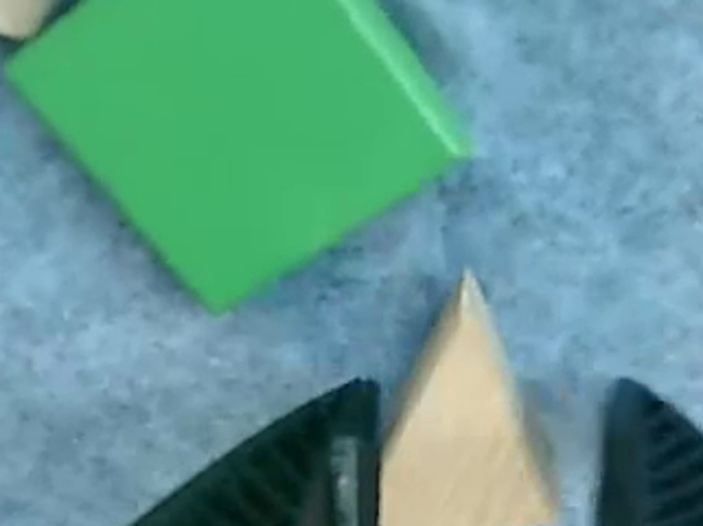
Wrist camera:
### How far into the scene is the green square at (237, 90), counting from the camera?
4.1 inches

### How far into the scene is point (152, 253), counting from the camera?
4.9 inches

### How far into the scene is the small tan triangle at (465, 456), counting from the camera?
4.8 inches

